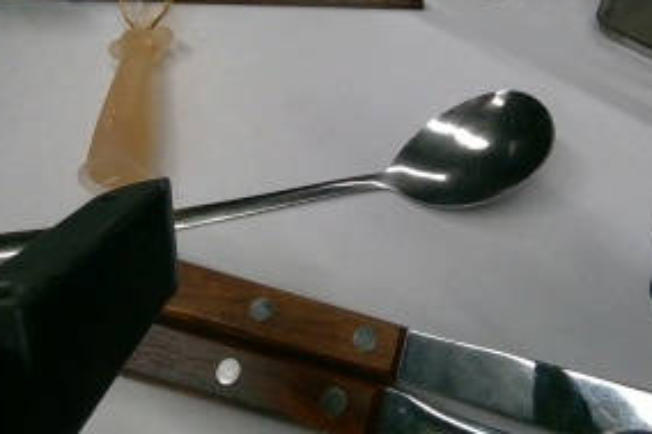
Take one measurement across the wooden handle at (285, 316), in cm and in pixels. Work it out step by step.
Real size: about 1.3 cm
Opposite edges: (277, 347), (291, 294)
Size in the image = sqrt((291 - 277)^2 + (347 - 294)^2) = 55 px
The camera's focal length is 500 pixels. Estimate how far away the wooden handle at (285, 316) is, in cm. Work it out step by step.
Depth = focal length * real size / size in the image = 500 * 1.3 / 55 = 11.8 cm
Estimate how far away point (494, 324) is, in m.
0.128
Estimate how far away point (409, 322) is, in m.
0.130
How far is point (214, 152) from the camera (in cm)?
17.4
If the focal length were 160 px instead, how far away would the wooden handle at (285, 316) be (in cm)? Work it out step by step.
Depth = focal length * real size / size in the image = 160 * 1.3 / 55 = 3.8 cm
